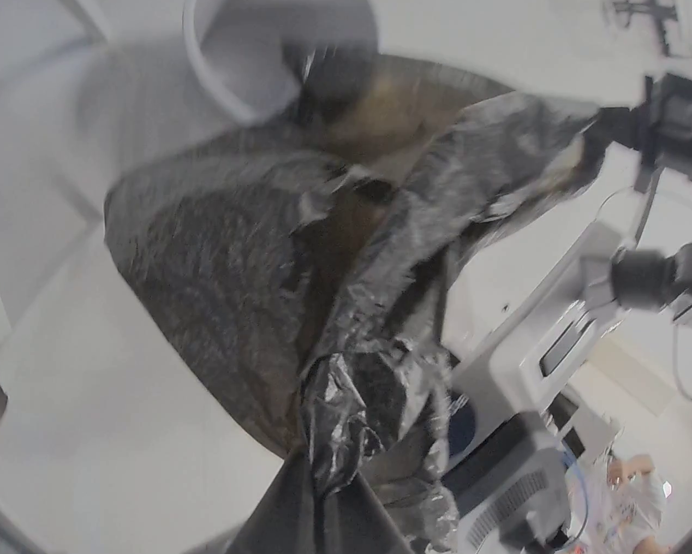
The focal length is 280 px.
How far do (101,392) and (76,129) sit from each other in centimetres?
47.8

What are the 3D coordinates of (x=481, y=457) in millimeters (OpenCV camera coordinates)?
(131, 163, 223)

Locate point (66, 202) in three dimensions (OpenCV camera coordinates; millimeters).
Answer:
(-481, -144, 345)

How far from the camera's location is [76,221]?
1.202 feet

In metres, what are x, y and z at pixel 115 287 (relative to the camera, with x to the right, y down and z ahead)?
(-0.439, 0.012, 0.436)

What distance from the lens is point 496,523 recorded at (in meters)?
0.203

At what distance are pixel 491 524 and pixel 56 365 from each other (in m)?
0.825

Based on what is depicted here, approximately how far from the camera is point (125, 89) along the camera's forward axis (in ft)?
1.085

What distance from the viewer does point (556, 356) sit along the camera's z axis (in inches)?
12.05

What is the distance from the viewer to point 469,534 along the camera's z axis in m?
0.201

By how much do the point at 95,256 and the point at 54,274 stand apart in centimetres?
9.8

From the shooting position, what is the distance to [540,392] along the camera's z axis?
0.296 meters

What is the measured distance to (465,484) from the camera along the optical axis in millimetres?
212

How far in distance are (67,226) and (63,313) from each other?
187 millimetres

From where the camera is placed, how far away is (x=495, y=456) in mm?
220

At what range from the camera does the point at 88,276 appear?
0.408 metres

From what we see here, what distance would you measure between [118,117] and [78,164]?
107 mm
